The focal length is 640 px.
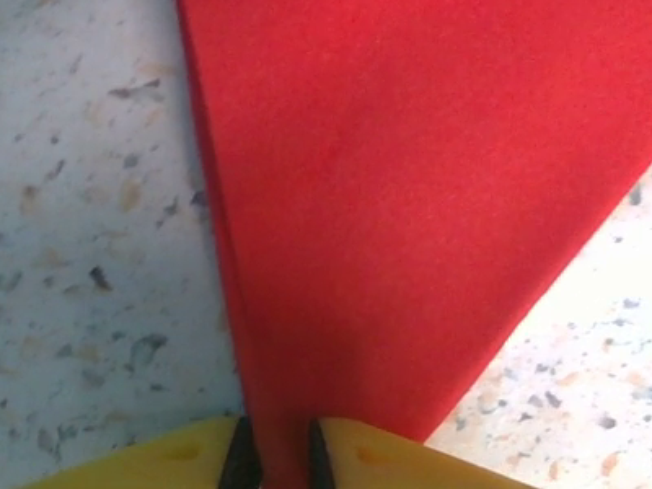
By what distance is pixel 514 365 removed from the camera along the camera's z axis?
0.10 meters

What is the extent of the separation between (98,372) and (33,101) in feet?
0.13

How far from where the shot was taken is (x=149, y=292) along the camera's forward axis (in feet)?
0.29

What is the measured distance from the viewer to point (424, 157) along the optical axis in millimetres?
86

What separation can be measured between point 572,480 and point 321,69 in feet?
0.23

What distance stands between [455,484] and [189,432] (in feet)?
0.11

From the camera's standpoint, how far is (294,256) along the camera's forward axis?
0.09m

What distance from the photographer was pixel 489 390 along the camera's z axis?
9.6cm

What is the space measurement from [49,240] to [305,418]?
0.04m

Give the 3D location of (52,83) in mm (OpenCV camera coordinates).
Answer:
(-36, -21, 80)

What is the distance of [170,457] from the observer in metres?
0.08

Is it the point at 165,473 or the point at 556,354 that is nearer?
the point at 165,473

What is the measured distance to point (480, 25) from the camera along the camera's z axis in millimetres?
84

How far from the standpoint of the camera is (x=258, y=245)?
8.6 centimetres

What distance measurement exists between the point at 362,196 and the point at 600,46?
0.120ft

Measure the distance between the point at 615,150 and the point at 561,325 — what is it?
0.03 meters

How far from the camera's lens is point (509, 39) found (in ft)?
0.28

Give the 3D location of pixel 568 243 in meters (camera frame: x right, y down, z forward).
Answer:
(0.033, 0.000, 0.091)

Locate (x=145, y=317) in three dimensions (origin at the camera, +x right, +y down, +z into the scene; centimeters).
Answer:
(-2.5, 1.0, 8.8)
